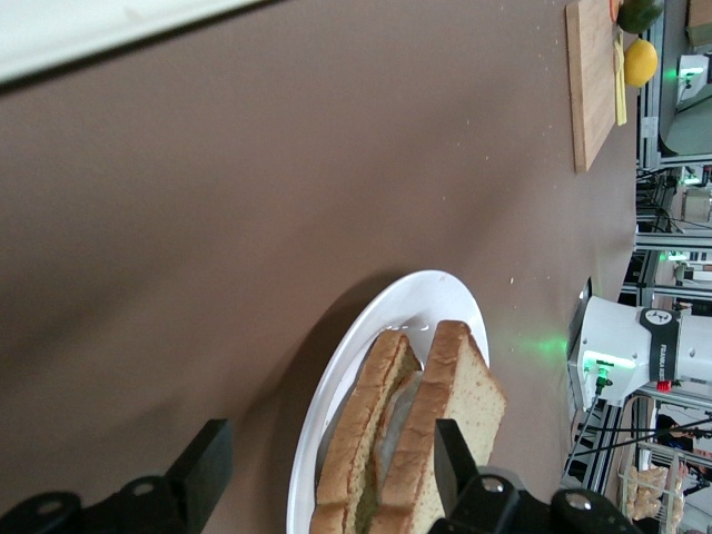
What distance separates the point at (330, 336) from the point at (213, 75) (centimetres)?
14.8 centimeters
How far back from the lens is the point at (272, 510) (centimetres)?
22.4 centimeters
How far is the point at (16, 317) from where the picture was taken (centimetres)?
13.6 centimeters
